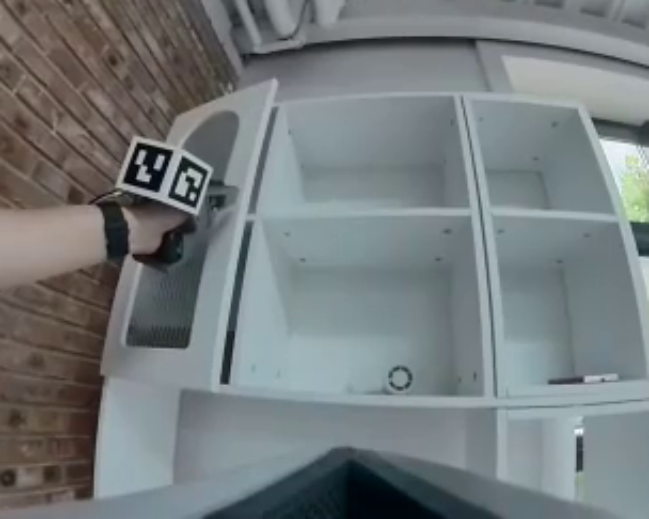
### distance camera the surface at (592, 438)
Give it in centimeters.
Roughly 45.9 cm from the viewpoint.

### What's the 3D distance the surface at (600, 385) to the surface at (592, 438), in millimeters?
Looks like 240 mm.

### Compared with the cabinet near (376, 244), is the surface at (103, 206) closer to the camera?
Yes.

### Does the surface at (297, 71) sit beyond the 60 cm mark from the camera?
Yes.

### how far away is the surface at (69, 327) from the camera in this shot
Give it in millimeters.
Estimated at 593 mm.

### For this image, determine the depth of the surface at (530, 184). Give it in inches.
The camera is 30.5 in from the surface at (530, 184).

